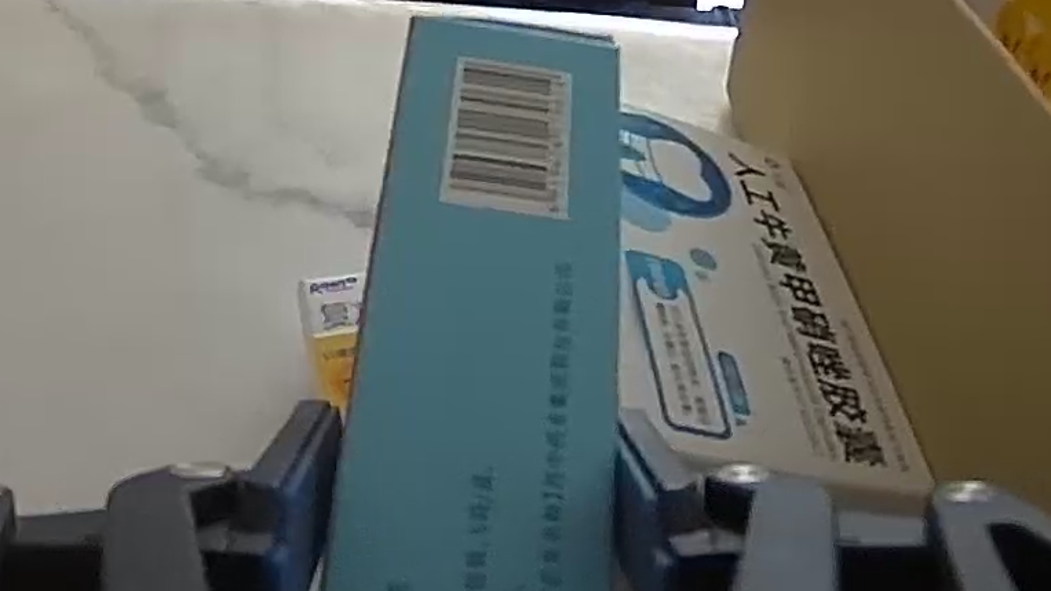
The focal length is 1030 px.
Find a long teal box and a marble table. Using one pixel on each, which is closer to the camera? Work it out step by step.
Long teal box: pixel (486, 302), depth ≈ 14.4 cm
Marble table: pixel (25, 150), depth ≈ 33.5 cm
Compare the depths: 14.4 < 33.5
Closer to the camera: long teal box
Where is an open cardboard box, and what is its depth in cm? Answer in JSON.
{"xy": [989, 219], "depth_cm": 18.5}
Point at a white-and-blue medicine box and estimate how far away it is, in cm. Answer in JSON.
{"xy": [755, 302], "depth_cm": 23.2}
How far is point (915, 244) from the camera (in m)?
0.22
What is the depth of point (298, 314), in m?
0.28
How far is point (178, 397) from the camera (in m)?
0.26
